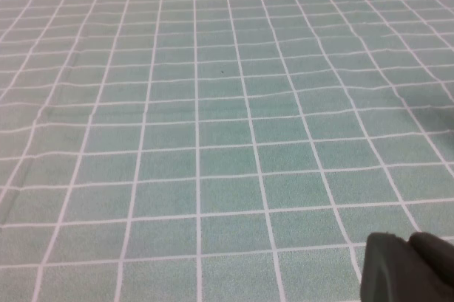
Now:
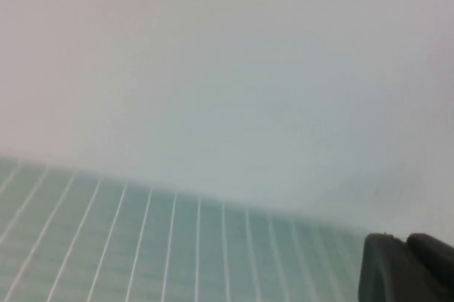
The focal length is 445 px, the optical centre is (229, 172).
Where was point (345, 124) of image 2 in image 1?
out of view
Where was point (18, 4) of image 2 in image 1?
out of view
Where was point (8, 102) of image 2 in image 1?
out of view
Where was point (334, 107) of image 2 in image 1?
out of view
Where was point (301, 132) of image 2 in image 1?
out of view
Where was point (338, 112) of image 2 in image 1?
out of view
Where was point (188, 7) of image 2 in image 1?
out of view
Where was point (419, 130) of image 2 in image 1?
out of view
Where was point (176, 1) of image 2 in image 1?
out of view
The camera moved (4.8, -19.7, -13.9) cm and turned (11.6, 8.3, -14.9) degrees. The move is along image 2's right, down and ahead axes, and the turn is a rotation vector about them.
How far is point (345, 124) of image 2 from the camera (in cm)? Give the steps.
Same point in image 1: out of view, so can't triangulate
Depth by eye: about 66.0 cm
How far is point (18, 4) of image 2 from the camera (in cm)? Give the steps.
Same point in image 1: out of view, so can't triangulate
Depth by eye: about 55.8 cm
